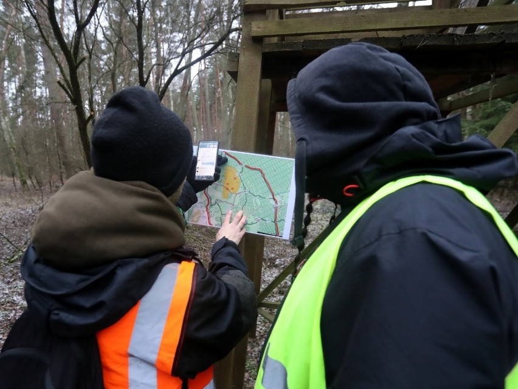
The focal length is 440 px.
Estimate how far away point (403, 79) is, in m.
0.83
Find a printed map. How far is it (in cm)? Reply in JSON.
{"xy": [250, 194], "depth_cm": 160.3}
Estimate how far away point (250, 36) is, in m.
1.63
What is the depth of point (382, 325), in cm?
66.8
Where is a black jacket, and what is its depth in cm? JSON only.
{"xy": [129, 272], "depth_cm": 92.4}
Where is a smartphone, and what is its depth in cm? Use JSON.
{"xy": [207, 160], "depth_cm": 157.9}
